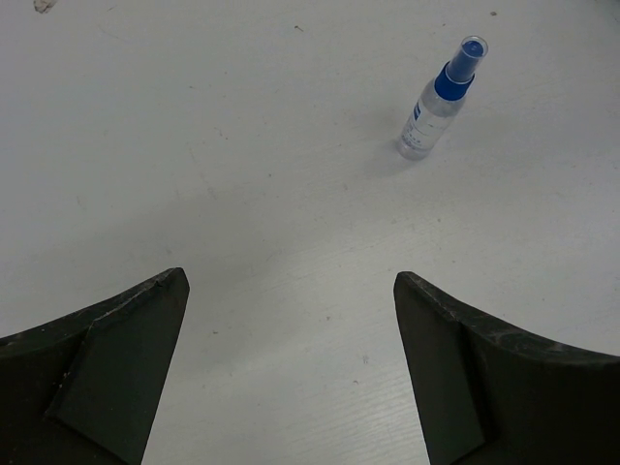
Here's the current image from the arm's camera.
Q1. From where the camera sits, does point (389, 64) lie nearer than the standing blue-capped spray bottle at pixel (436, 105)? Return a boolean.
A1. false

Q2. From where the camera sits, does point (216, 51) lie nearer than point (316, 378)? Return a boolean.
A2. false

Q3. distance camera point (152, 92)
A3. 37.0 cm or so.

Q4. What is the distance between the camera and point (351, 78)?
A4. Maybe 37.5 cm.

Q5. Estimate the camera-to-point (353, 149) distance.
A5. 35.7 cm or so.

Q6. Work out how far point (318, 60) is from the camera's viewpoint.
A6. Around 38.0 cm.

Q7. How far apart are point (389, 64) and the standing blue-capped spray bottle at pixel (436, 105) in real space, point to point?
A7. They're about 13.0 cm apart.

